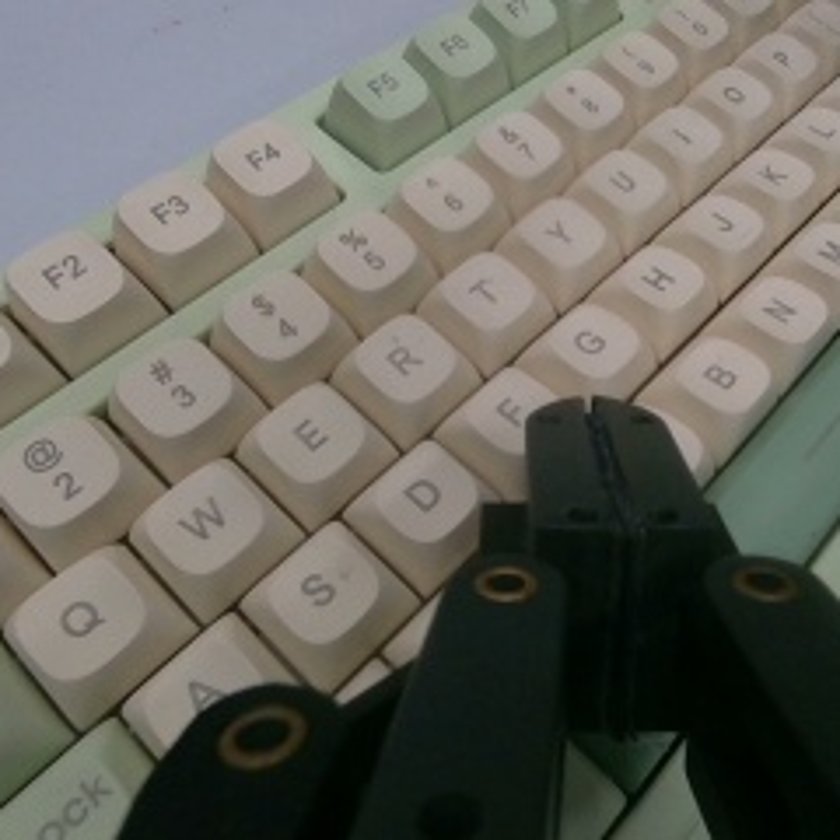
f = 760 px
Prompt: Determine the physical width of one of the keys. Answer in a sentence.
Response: My estimate is 1.8 cm.

